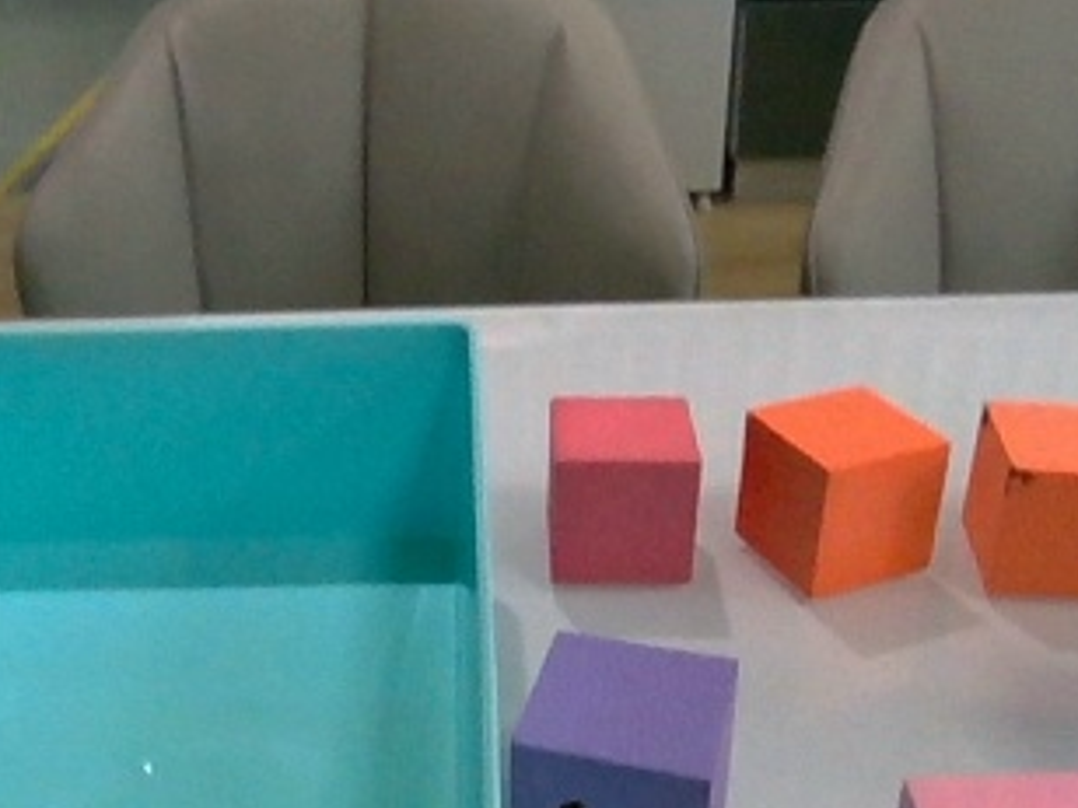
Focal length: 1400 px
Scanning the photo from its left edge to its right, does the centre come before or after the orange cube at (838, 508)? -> Before
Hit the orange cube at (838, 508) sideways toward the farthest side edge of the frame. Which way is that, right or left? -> Left
